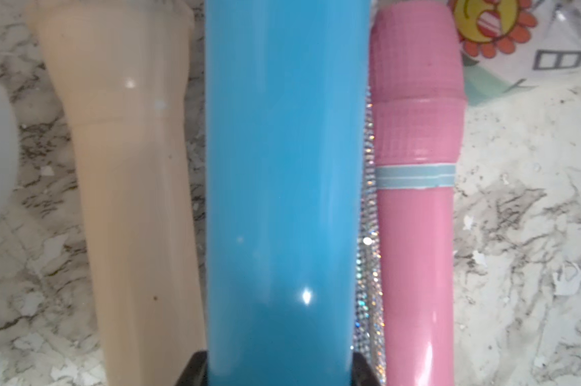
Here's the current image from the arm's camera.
How much should the hand move in the plane normal to the approach direction to point right at the beige microphone seen at 124,160?
0.045m left / 0.045m up

